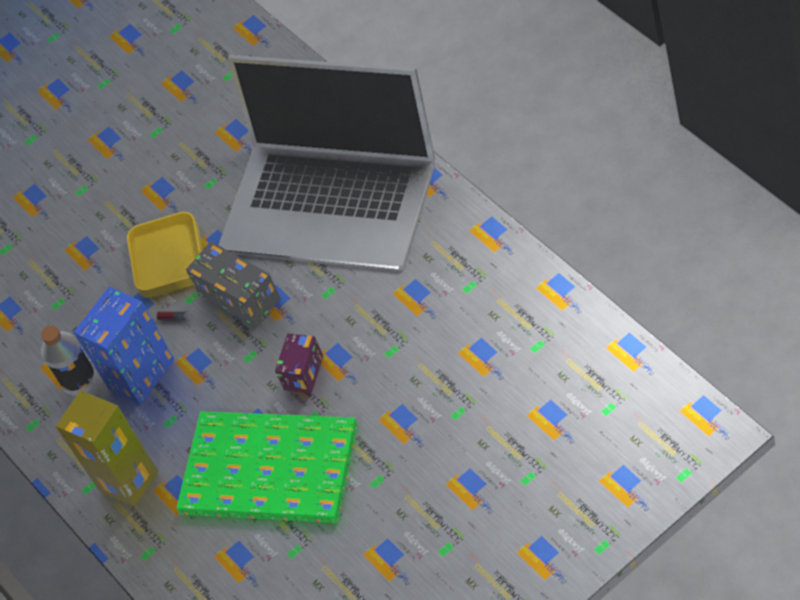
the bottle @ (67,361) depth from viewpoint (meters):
3.63
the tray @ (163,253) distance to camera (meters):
3.83
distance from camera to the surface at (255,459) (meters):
3.54
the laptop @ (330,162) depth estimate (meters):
3.85
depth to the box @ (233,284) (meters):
3.67
